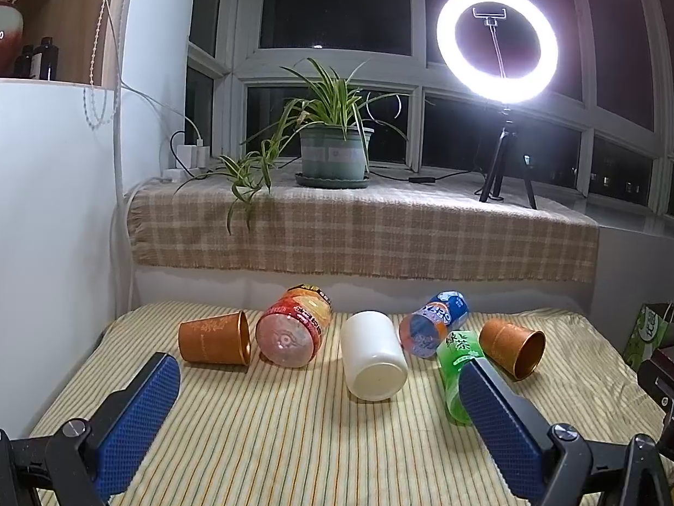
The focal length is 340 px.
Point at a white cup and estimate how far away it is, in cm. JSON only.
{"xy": [376, 369], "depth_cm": 33.4}
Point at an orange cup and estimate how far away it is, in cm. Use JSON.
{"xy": [516, 347], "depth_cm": 36.4}
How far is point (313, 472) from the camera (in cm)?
26.1
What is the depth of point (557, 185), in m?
1.224
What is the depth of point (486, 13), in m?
0.464
